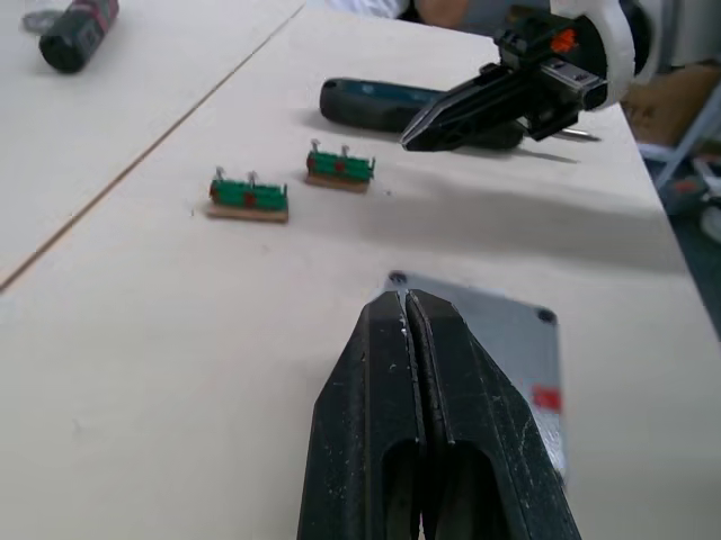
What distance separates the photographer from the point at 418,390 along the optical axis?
6.5 centimetres

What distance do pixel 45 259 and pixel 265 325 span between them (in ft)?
0.433

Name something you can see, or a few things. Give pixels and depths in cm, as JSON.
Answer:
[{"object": "lid", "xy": [512, 334], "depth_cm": 18.0}]

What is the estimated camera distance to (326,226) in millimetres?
288

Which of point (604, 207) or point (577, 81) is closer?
point (577, 81)

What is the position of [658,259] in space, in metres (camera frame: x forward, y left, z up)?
(0.305, -0.204, 0.006)

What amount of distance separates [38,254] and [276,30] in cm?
41.2

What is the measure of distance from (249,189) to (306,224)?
1.66 inches

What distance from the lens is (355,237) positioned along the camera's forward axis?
0.283m

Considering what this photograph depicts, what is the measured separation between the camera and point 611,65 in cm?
24.8

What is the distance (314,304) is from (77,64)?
32.8cm

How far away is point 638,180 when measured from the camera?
0.374 meters

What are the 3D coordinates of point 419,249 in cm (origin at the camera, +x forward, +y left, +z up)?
(28.2, -3.6, 1.2)

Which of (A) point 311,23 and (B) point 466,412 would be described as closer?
(B) point 466,412

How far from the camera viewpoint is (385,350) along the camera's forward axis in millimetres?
70

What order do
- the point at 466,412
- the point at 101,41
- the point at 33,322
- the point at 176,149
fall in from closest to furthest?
the point at 466,412, the point at 33,322, the point at 176,149, the point at 101,41

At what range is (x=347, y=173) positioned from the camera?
0.312 metres

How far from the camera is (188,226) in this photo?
0.898ft
